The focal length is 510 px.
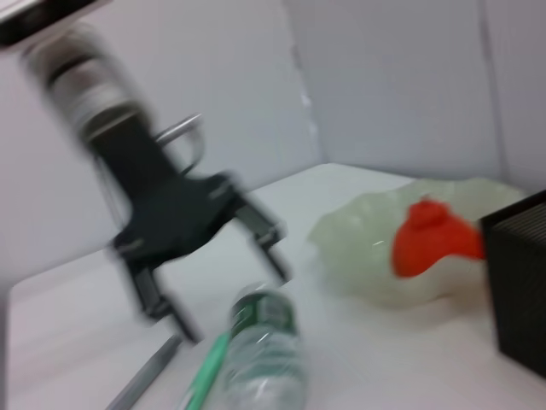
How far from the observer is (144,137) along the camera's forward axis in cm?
37.6

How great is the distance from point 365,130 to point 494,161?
24.5 cm

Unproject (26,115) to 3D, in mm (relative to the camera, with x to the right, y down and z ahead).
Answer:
(-373, -134, 770)

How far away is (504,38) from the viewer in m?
0.585

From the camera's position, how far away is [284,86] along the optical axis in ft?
3.098

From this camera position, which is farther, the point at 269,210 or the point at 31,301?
the point at 269,210

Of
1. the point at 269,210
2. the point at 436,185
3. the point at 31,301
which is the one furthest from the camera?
the point at 269,210

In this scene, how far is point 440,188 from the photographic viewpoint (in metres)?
0.583

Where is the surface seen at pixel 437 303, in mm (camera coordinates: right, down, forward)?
(141, 86, 461)

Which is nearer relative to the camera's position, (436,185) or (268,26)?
(436,185)

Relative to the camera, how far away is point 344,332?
1.487 feet

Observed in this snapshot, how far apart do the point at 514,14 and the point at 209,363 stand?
48.0 centimetres

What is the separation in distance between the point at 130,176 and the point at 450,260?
0.253m

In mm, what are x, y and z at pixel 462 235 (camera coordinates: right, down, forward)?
(163, 26, 462)

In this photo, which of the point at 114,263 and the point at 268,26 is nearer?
the point at 114,263

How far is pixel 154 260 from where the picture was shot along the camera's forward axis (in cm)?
36.5

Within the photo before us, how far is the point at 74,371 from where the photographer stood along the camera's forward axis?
0.504m

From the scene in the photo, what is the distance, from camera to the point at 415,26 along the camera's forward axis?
686 millimetres

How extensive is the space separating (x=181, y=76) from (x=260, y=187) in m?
0.245

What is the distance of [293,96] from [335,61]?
0.128 m

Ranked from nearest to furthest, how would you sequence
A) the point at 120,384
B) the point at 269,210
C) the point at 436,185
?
the point at 120,384
the point at 436,185
the point at 269,210

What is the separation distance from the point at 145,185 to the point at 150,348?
0.209m

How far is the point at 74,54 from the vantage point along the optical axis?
0.378 metres
